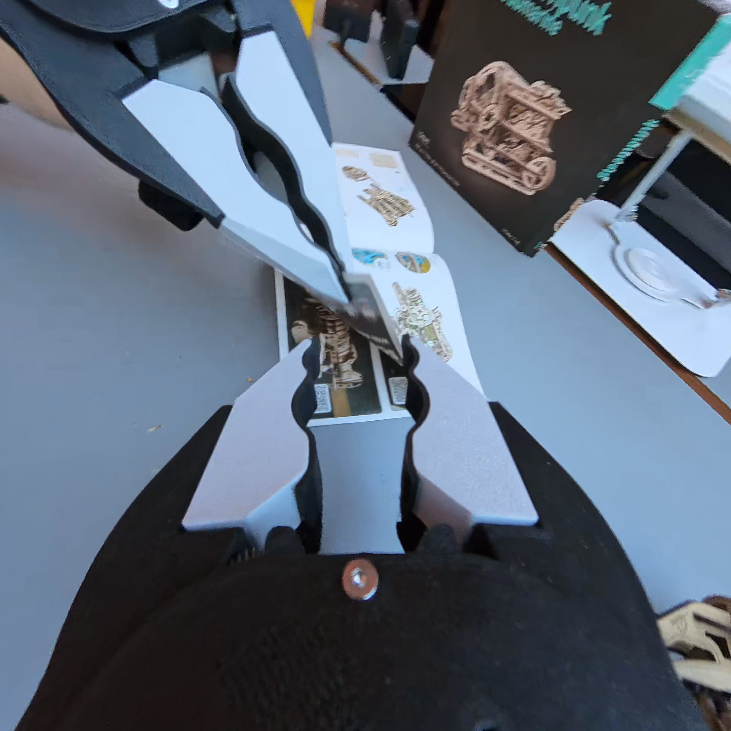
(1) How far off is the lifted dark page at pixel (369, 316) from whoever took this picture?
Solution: 15.3 centimetres
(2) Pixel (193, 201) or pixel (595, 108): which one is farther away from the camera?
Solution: pixel (595, 108)
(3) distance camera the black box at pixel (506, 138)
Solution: 27.5 centimetres
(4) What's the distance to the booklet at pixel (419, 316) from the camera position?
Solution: 23.4 centimetres
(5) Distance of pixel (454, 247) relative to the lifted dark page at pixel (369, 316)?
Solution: 18.6 centimetres
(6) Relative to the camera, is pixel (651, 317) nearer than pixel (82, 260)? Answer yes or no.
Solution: no
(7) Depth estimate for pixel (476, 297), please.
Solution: 26.9 centimetres
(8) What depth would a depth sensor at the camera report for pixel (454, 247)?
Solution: 29.4 centimetres
